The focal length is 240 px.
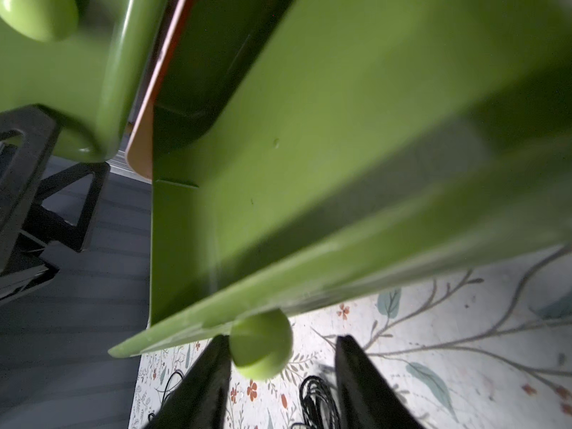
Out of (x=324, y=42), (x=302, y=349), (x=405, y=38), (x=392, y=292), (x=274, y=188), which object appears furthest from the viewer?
(x=302, y=349)

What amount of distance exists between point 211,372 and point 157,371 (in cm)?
48.9

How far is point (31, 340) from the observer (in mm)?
481

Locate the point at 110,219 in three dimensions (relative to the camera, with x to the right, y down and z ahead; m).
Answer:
(-0.456, 0.011, 0.624)

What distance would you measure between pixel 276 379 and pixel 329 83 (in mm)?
224

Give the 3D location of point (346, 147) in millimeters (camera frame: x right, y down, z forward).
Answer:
(22, -23, 89)

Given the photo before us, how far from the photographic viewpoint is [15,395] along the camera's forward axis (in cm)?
44.9

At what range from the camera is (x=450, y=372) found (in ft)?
0.410

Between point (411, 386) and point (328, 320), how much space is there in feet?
0.215

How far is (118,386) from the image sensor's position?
546 mm

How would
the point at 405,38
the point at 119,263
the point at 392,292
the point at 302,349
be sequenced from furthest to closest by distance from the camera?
the point at 119,263 > the point at 302,349 > the point at 392,292 > the point at 405,38

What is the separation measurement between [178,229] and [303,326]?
12.7cm

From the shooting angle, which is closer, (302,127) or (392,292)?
(302,127)

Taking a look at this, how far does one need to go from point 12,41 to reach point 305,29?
4.63 inches

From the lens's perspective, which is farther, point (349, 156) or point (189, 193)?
point (189, 193)

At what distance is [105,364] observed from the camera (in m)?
0.542

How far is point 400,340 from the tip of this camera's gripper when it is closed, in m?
0.088

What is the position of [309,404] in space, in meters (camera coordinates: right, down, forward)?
(0.017, 0.124, 0.171)

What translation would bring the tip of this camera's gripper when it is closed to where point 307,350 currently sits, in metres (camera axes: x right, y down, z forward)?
(0.017, 0.055, 0.102)

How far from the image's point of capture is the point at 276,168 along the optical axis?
0.117 m

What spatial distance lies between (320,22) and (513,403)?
174 mm

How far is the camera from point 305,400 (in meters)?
0.175

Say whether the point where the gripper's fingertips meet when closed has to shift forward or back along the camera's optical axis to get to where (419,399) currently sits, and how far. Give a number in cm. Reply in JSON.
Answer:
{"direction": "forward", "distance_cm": 3.7}

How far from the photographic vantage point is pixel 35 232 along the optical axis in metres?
0.187

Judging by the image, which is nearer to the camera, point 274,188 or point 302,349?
point 274,188

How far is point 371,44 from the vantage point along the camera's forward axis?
0.270 feet

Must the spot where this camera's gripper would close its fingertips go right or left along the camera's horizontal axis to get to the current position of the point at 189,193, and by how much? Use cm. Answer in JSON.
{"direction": "left", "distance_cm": 7.0}
